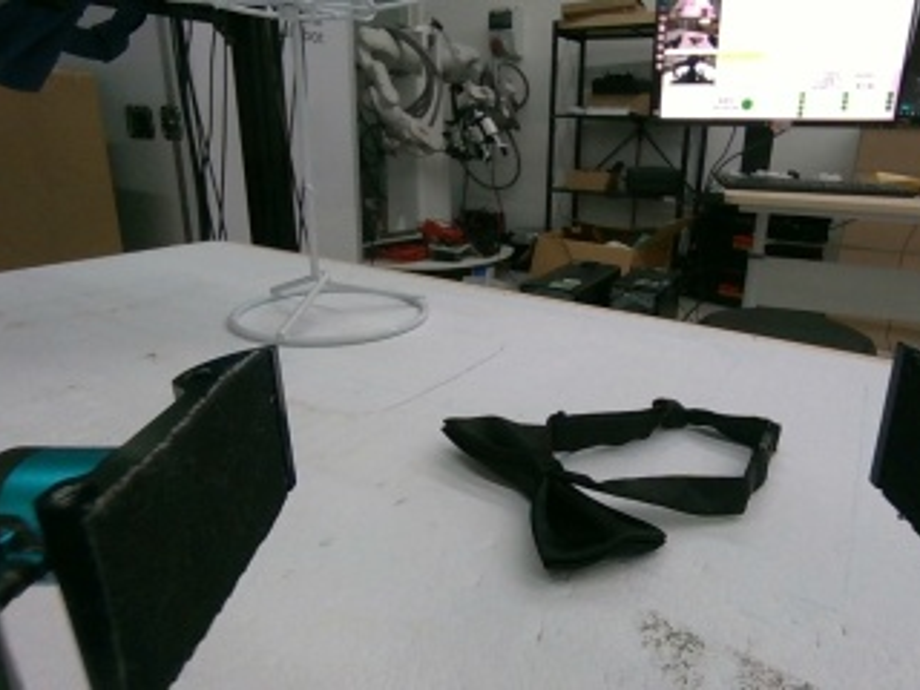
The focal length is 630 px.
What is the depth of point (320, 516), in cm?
22.3
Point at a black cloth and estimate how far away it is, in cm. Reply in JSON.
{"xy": [585, 533], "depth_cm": 20.0}
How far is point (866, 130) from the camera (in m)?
2.168
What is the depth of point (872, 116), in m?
1.550
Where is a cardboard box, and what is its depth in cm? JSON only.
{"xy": [622, 248], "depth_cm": 260.4}
